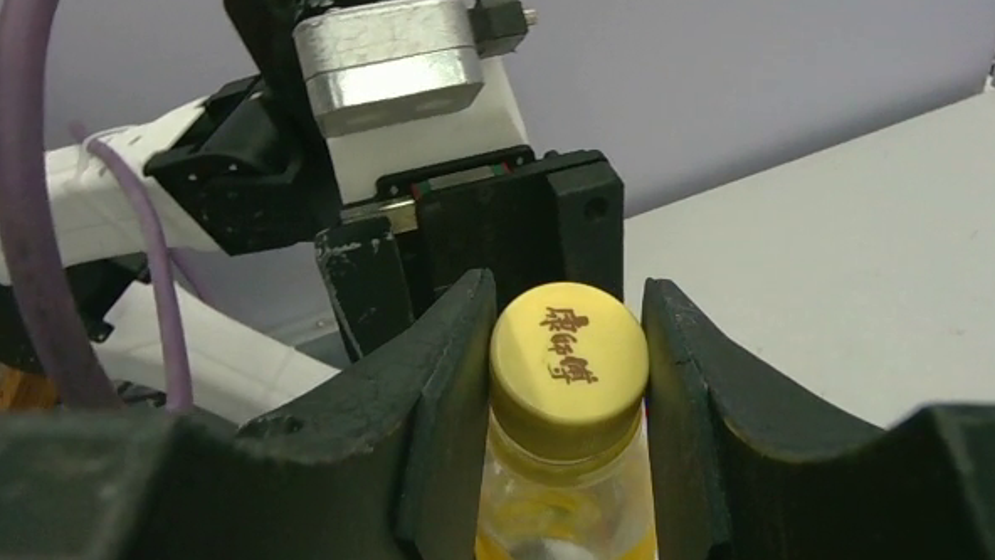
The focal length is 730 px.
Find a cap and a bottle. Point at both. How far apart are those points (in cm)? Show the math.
Cap: pixel (565, 343), depth ≈ 12.9 cm
Bottle: pixel (565, 540), depth ≈ 13.6 cm
Offset across the image ≈ 3.8 cm
Depth offset = 13.6 − 12.9 = 0.7 cm
Straight-line distance = √(offset across the image² + depth offset²) = √(3.8² + 0.7²) = 3.9 cm
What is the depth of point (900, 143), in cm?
87.6
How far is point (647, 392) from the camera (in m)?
0.134
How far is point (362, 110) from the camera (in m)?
0.176
